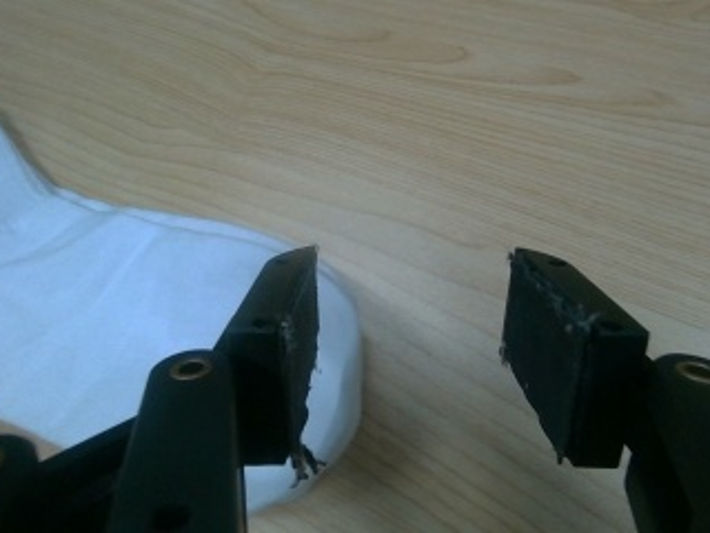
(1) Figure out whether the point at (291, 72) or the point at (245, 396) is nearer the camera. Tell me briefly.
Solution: The point at (245, 396), it seems.
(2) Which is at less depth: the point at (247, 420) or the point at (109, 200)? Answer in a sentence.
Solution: The point at (247, 420) is closer.
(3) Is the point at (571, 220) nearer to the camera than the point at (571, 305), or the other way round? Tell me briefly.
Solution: the point at (571, 305)
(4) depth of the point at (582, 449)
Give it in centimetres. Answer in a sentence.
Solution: The depth is 7.3 centimetres.
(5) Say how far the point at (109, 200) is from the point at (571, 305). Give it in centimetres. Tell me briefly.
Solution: About 20.2 centimetres.
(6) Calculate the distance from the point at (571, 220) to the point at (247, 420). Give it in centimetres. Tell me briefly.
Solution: About 13.8 centimetres apart.
